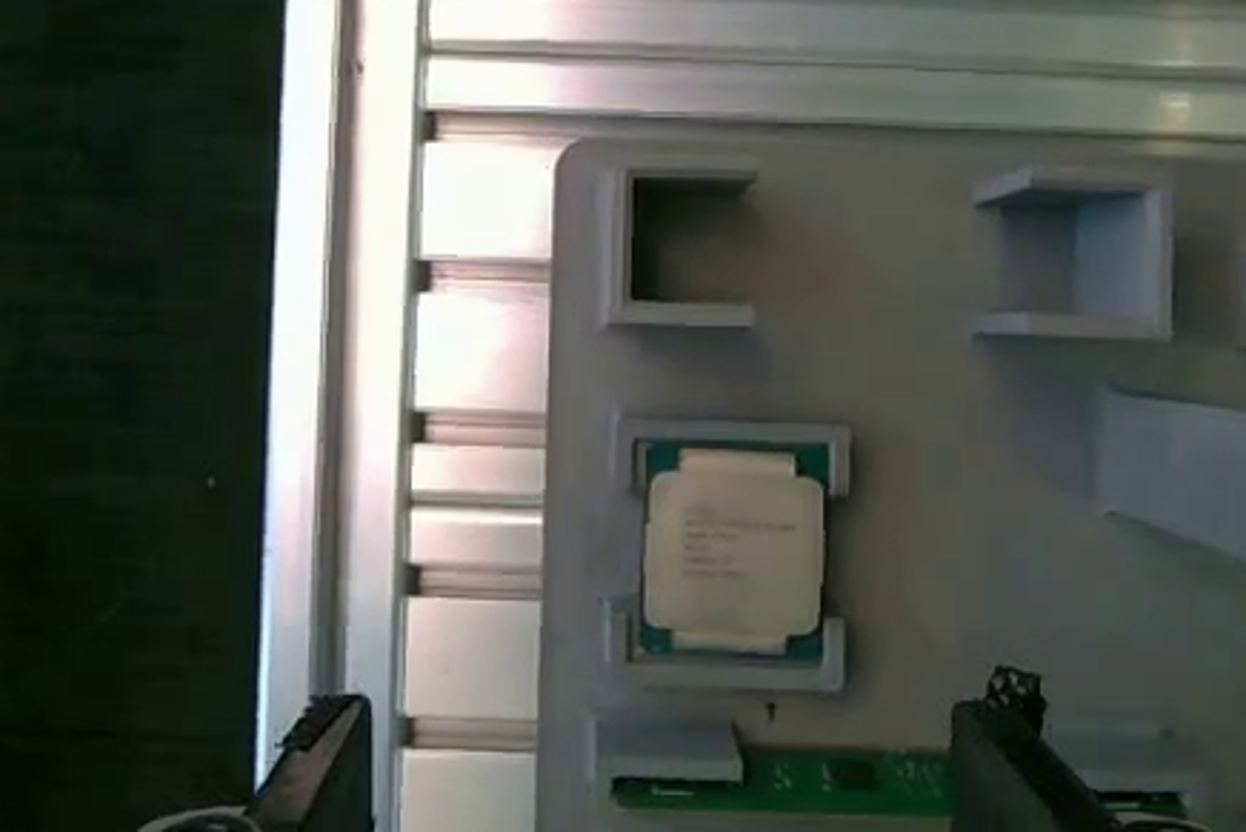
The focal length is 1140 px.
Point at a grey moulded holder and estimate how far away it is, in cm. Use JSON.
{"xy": [1087, 233], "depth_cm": 28.3}
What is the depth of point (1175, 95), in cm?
29.9
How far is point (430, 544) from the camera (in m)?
0.30
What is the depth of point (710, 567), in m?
0.27
